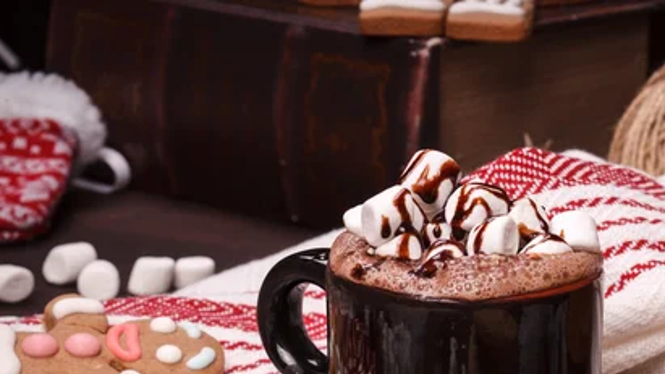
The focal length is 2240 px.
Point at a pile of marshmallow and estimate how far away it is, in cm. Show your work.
Position in the image: (461, 217)
Opposite edges: (348, 211), (594, 233)
Apparent size = √((594 - 348)² + (233 - 211)²) = 247 px
Actual size ≈ 7.8 cm
Depth = focal length × actual size / apparent size = 2240 × 7.8 / 247 = 70.7 cm
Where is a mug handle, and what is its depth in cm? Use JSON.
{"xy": [292, 319], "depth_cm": 77.7}
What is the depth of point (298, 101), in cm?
110.7
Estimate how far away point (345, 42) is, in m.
1.080
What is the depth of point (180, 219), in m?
1.155
